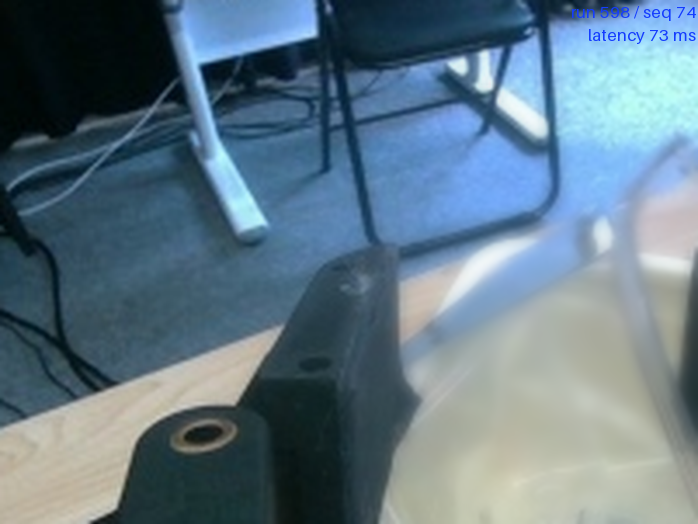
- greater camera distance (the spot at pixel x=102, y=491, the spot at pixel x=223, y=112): spot at pixel x=223, y=112
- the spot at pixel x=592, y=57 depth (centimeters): 216
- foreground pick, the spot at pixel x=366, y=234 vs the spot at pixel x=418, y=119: spot at pixel x=366, y=234
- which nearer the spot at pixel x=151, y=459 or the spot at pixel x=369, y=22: spot at pixel x=151, y=459
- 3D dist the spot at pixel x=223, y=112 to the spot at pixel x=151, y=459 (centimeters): 212
